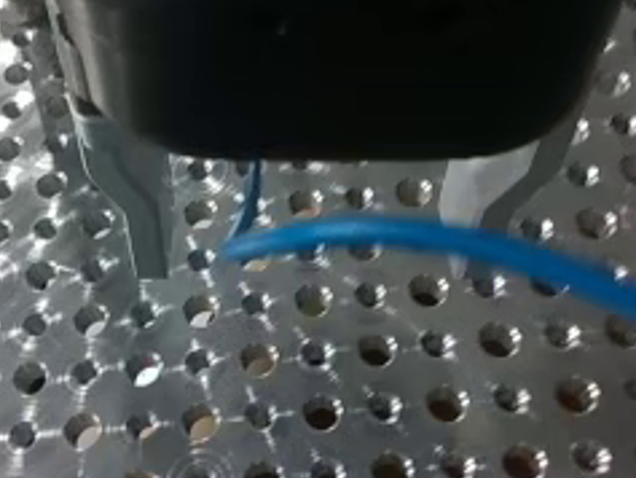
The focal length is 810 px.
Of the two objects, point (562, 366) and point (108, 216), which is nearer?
point (562, 366)

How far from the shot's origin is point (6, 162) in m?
0.23

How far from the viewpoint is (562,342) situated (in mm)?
197

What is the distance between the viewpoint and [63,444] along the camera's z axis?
0.19 m

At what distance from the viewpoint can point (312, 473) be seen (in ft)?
0.60

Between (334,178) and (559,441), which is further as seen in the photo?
(334,178)

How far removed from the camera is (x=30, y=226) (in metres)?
0.22

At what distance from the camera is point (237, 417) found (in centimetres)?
19.0

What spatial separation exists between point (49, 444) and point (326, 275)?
78mm

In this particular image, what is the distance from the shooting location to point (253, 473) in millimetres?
186

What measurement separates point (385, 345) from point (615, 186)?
72 mm

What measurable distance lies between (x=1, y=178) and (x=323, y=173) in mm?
92

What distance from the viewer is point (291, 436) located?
0.19 meters

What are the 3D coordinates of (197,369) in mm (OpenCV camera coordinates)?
(-30, 32, 198)

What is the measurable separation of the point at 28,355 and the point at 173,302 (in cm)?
3.9

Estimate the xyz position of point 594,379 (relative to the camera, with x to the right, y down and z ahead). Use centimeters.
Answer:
(6.2, 3.2, 19.1)

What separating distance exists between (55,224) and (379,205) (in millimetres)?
88

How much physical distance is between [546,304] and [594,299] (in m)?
0.01

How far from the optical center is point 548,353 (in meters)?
0.19

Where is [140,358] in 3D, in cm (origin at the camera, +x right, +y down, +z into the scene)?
(-4.4, 3.0, 19.9)

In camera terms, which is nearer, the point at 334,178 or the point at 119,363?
the point at 119,363
